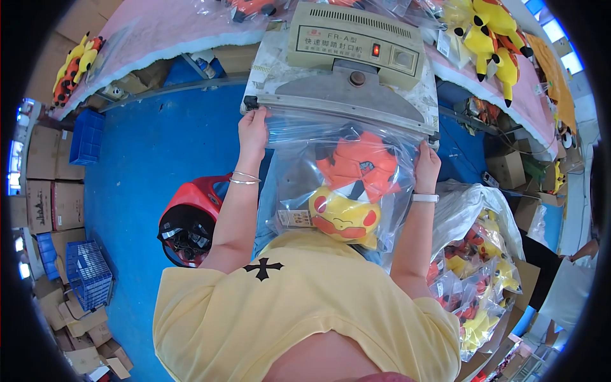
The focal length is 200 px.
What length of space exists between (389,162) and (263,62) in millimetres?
372

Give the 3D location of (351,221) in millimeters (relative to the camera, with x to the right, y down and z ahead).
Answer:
(92, 69, 399)

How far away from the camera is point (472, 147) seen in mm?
1060

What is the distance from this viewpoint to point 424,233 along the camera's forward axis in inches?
13.45

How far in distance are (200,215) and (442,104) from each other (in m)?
1.654

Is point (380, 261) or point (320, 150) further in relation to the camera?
point (380, 261)

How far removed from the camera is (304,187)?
0.383m

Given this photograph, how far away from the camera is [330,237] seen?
0.449m

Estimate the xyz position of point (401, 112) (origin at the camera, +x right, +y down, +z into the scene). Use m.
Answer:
(0.191, -0.155, 0.344)

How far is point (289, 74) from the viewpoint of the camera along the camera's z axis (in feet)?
1.322

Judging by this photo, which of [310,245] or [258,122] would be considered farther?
[310,245]

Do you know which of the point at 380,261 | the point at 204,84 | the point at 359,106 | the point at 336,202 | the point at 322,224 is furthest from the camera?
the point at 204,84

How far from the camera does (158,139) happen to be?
105.2 cm

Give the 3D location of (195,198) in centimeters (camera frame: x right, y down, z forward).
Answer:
(-40.3, 3.4, 62.2)

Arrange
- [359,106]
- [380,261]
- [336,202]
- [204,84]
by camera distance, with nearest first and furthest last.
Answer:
[359,106] < [336,202] < [380,261] < [204,84]

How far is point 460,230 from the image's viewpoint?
0.560 m

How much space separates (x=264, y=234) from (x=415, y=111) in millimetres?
482

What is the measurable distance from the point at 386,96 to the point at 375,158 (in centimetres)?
13.8

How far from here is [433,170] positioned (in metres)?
0.350

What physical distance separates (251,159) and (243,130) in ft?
0.202

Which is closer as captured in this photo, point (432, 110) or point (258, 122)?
point (258, 122)

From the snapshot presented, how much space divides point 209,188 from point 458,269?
46.73 inches

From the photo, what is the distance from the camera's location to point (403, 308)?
197 millimetres
